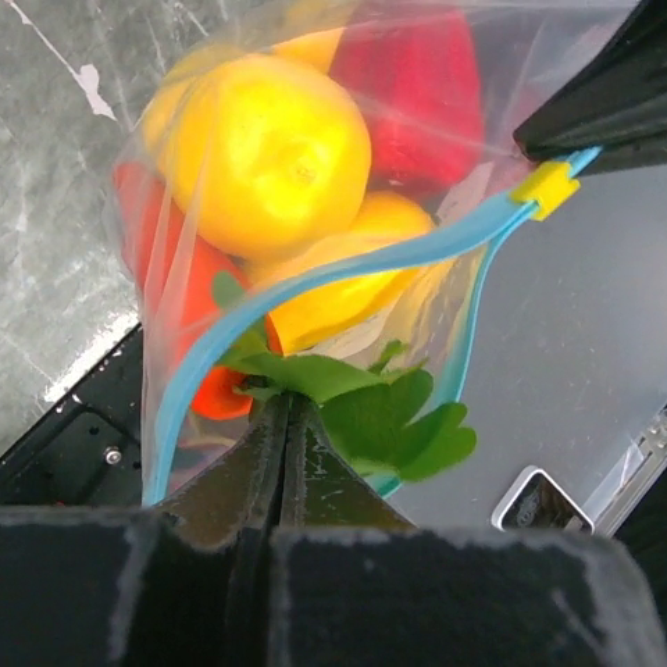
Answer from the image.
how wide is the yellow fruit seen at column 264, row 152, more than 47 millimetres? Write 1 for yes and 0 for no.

1

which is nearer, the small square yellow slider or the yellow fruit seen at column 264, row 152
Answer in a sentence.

Checking the small square yellow slider against the yellow fruit seen at column 264, row 152, the one with less depth is the small square yellow slider.

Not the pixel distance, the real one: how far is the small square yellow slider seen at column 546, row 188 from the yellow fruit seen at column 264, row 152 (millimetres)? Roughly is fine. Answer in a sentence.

The small square yellow slider seen at column 546, row 188 and the yellow fruit seen at column 264, row 152 are 94 millimetres apart.

